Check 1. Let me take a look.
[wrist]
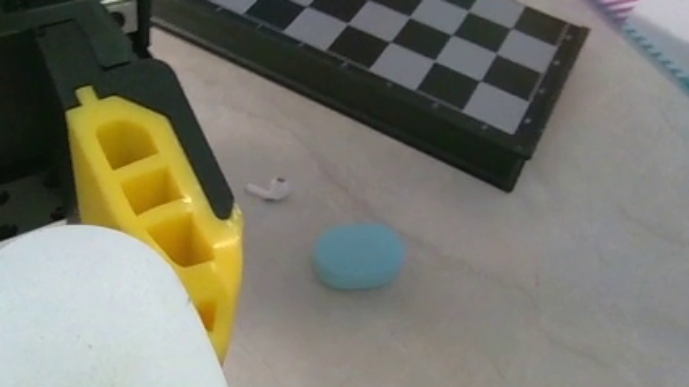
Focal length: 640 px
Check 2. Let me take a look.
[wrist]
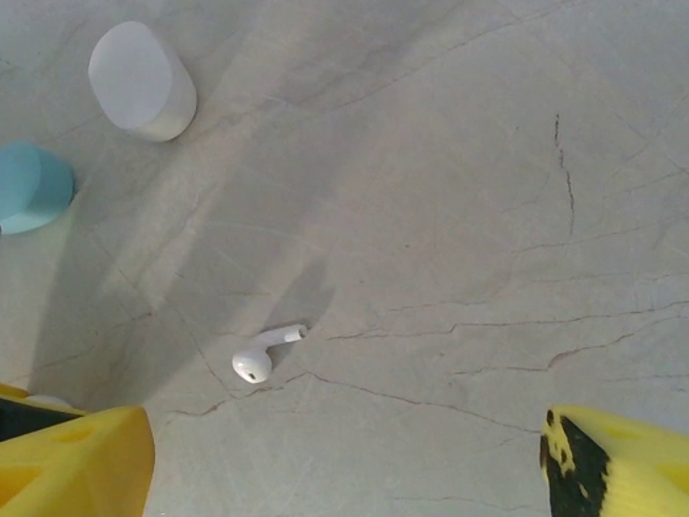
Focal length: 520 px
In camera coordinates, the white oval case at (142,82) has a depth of 9 inches.
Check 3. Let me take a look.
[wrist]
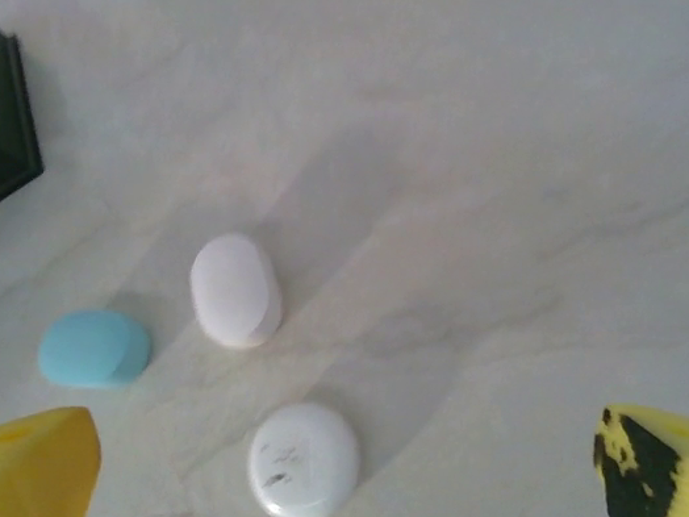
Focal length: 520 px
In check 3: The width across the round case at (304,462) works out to 2 inches.
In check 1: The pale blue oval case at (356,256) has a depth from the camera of 17 inches.
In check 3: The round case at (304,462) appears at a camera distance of 9 inches.
